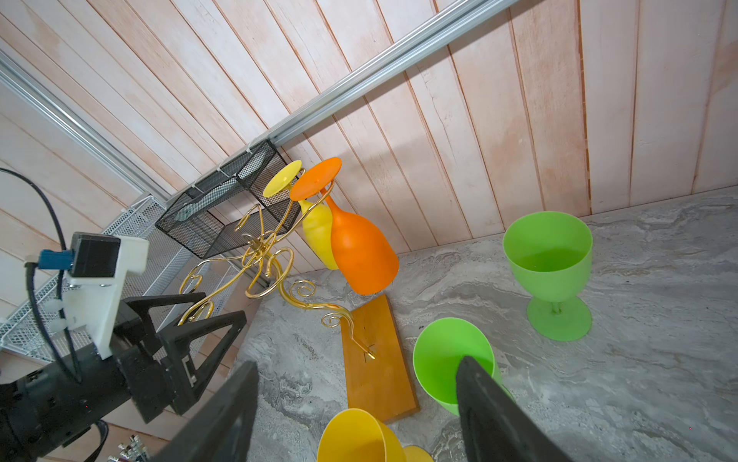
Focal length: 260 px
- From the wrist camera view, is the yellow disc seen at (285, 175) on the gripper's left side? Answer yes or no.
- yes
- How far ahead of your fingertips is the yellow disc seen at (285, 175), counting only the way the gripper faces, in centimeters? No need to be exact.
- 33 centimeters
